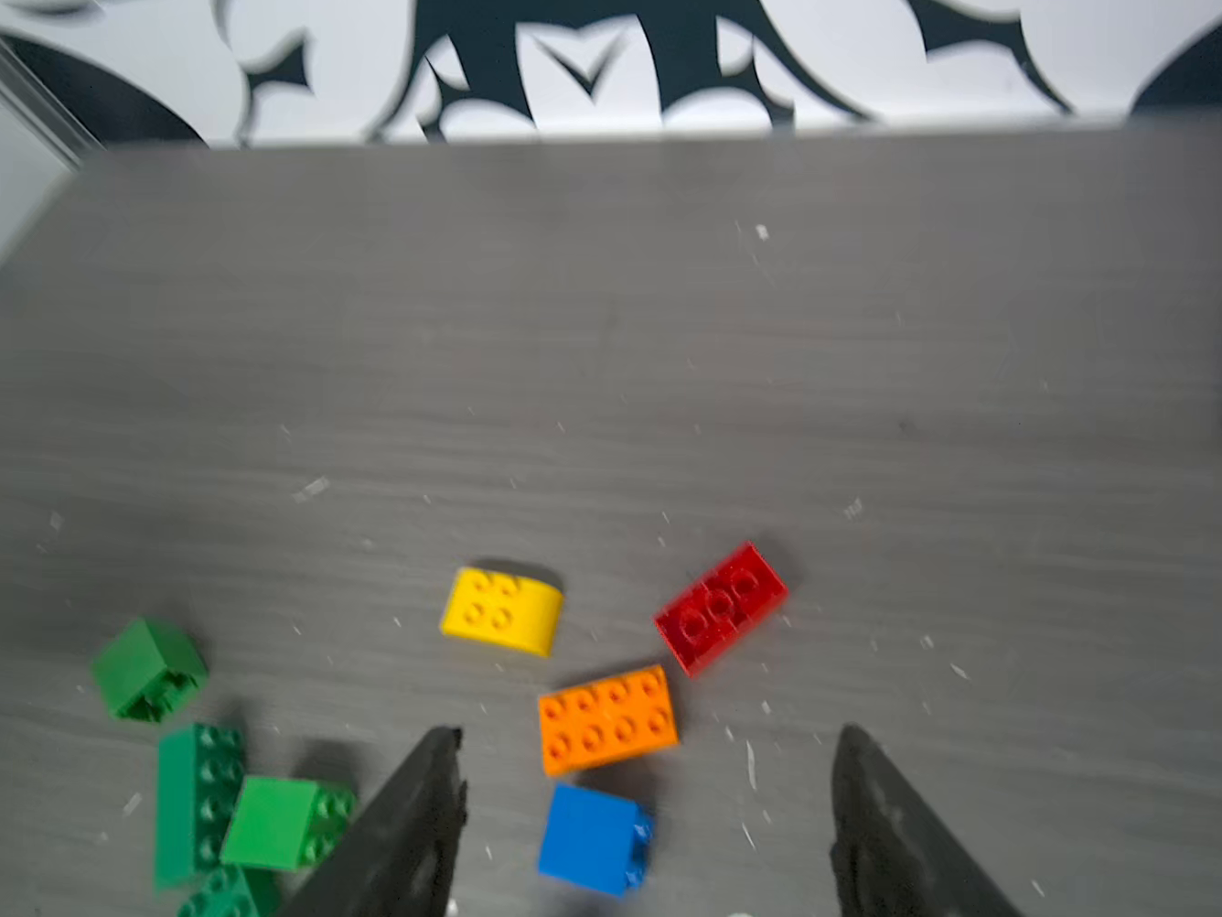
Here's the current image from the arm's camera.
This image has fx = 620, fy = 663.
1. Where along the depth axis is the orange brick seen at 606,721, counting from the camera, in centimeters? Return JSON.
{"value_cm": 28.2}
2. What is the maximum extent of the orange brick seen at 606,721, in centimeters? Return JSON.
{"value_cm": 6.2}
